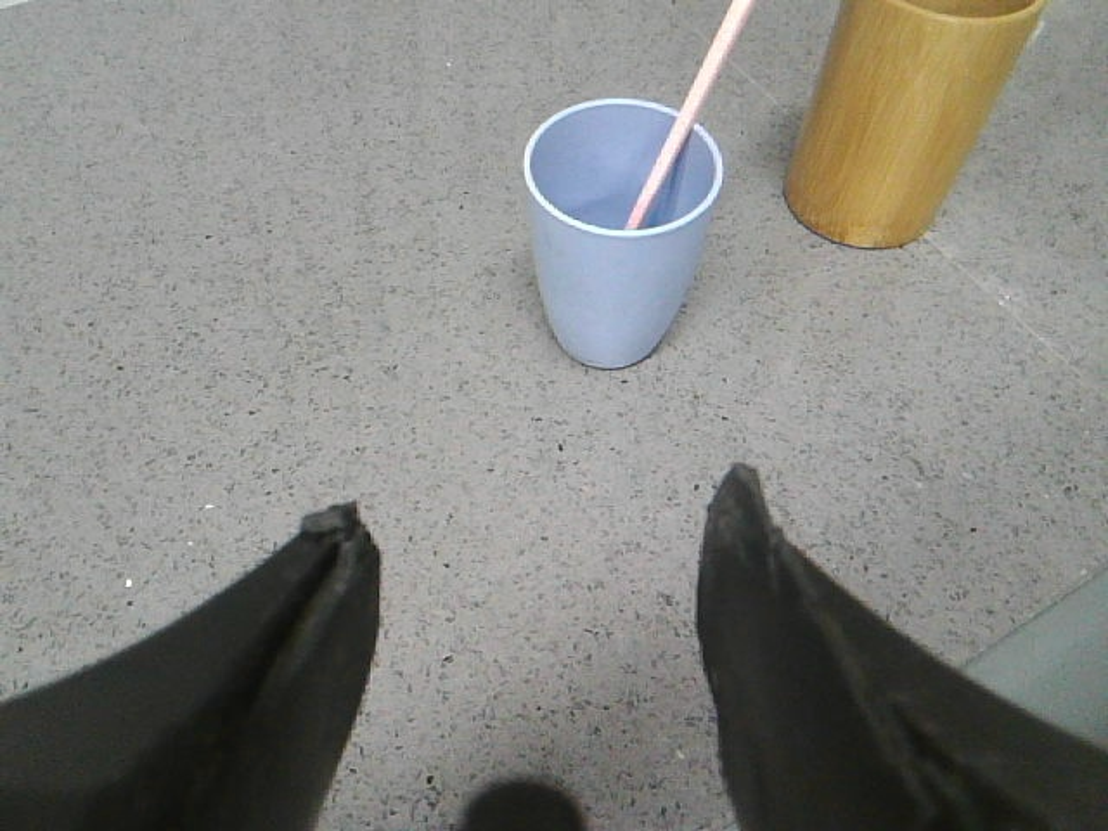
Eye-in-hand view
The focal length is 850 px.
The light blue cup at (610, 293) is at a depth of 13.5 in.
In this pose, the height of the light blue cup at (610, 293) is 4.2 in.
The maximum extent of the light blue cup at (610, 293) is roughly 4.6 in.
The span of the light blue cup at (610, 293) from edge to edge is 2.7 in.
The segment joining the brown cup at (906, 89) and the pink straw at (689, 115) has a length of 4.2 in.
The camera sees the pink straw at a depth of 13.3 in.
